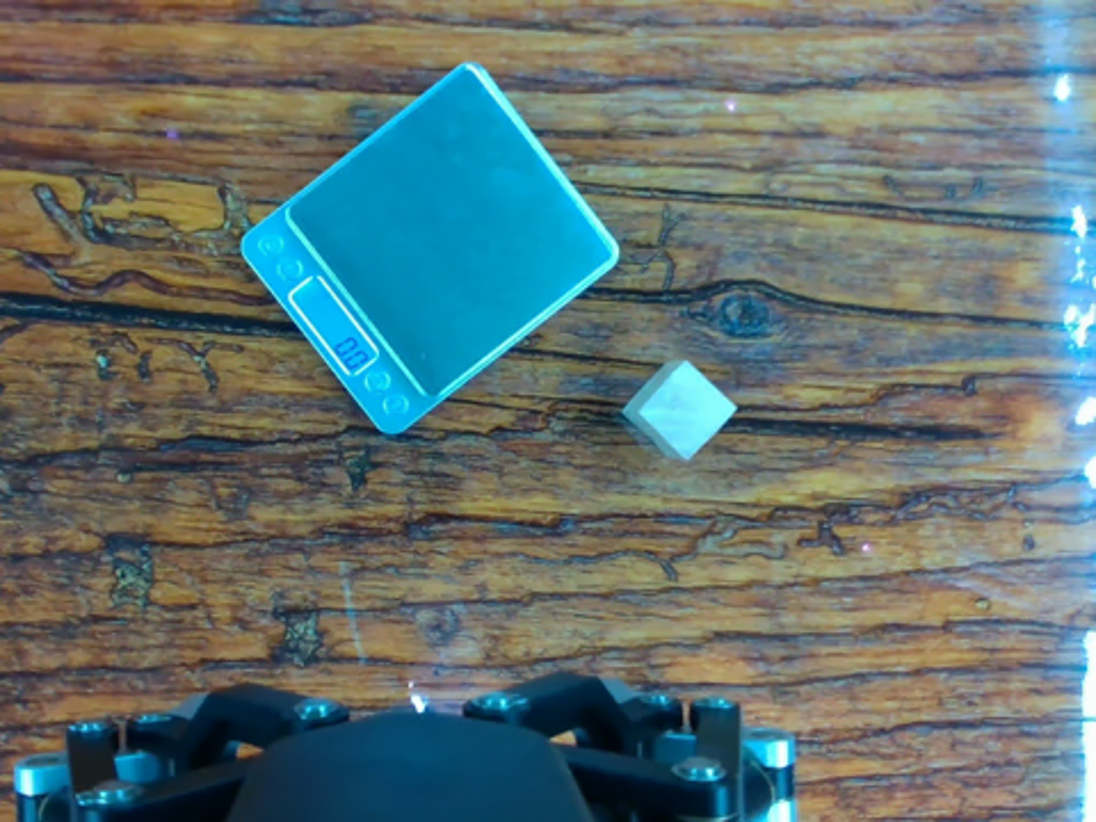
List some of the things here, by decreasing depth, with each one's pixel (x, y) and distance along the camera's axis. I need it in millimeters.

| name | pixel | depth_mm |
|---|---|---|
| silver digital scale | [448, 236] | 428 |
| wooden cube | [679, 409] | 414 |

